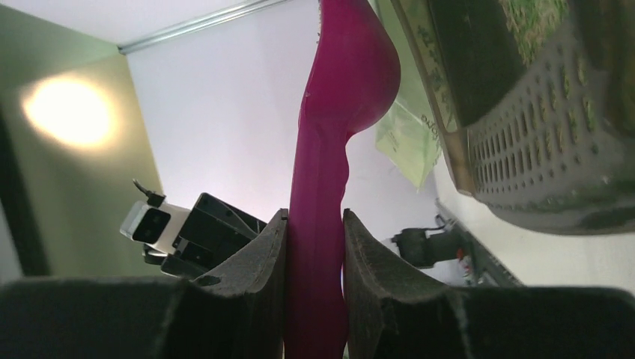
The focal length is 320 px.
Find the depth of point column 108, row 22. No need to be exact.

Looks like 936 mm.

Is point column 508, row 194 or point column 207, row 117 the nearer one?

Point column 508, row 194, by the look of it.

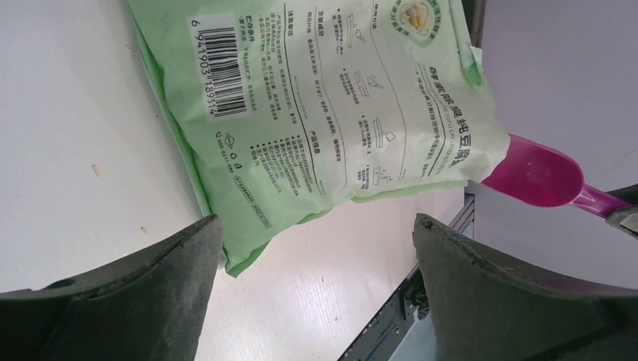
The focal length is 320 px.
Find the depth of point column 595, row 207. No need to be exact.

Looks like 315 mm.

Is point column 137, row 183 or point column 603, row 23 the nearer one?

Point column 137, row 183, by the look of it.

